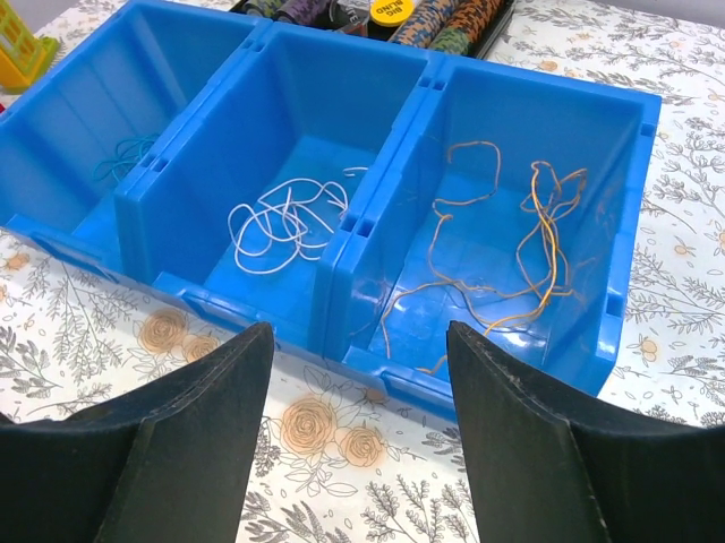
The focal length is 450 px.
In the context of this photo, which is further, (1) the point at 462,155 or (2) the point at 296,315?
(1) the point at 462,155

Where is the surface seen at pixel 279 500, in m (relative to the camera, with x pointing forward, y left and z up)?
(0.296, 0.056, -0.150)

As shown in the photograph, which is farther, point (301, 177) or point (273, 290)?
point (301, 177)

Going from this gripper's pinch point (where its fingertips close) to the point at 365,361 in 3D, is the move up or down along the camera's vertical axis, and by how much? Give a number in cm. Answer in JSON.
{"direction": "down", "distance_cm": 3.4}

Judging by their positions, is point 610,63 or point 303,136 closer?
point 303,136

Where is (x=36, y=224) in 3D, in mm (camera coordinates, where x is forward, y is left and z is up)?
(360, 267, 43)

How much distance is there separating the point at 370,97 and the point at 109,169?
26.3 centimetres

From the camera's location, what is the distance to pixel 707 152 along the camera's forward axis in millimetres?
412

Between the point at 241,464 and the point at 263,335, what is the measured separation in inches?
1.45

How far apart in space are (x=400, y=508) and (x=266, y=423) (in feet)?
0.36

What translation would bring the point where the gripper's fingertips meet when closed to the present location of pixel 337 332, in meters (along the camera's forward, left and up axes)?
(0.122, 0.014, -0.015)

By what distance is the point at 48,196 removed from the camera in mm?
383

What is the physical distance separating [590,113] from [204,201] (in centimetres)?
29.4

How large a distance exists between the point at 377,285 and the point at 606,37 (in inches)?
17.09

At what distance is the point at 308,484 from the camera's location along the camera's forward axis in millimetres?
299

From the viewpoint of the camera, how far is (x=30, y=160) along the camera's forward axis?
1.180 ft

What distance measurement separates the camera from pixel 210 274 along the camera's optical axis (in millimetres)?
382

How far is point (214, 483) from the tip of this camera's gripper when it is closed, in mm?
69

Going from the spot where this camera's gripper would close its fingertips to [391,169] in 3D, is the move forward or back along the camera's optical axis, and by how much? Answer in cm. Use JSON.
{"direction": "forward", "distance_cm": 13.4}

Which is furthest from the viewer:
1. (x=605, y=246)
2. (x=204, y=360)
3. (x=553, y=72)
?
(x=553, y=72)

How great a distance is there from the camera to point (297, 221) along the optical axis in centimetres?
40.3

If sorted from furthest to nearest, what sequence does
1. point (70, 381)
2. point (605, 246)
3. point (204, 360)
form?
point (70, 381) → point (605, 246) → point (204, 360)

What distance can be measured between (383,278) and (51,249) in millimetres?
277

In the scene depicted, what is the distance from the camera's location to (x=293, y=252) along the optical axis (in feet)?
1.27

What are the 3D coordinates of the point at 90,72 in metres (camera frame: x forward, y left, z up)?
(0.385, 0.239, 0.178)

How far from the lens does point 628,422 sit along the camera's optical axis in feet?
0.22

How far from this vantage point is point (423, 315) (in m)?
0.35
